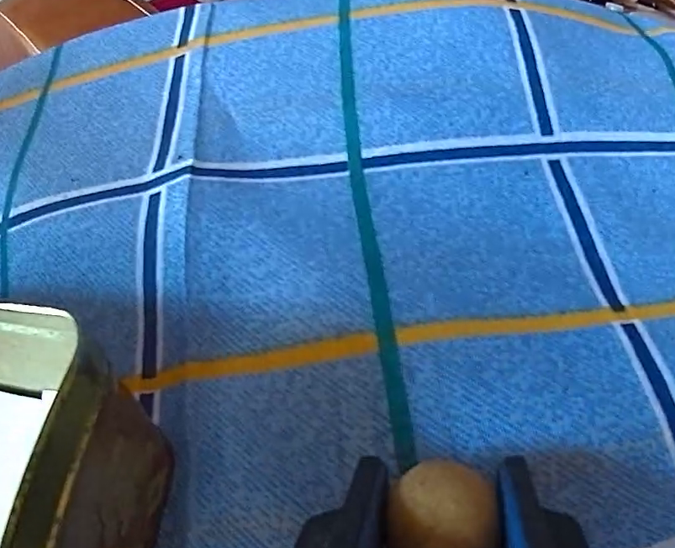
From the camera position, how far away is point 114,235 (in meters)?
0.178

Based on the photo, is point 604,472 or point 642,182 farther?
point 642,182

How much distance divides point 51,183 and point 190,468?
14.1 cm

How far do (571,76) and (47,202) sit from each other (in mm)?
226

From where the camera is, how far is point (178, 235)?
17.4 cm

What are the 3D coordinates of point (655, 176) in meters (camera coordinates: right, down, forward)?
(0.128, -0.045, 0.181)

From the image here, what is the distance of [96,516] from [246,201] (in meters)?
0.119

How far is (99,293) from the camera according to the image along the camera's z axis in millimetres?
169

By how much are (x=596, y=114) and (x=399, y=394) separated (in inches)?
5.80

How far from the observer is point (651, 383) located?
12.6 cm

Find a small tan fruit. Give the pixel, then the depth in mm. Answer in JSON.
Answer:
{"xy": [441, 534], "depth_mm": 90}

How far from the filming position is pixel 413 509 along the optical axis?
0.094 meters

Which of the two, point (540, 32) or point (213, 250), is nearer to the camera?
point (213, 250)

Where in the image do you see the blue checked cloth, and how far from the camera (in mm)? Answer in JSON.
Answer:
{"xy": [456, 240], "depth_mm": 170}

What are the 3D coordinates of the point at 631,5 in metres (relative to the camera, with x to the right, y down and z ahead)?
(1.550, -1.611, 2.289)

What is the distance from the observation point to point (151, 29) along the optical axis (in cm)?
23.0

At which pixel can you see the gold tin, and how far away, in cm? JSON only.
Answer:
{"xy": [60, 440], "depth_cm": 8.5}

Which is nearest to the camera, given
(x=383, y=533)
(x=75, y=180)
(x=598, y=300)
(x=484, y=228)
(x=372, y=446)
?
(x=383, y=533)

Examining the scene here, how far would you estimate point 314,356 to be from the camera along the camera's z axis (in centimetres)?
14.4

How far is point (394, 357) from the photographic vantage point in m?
0.141
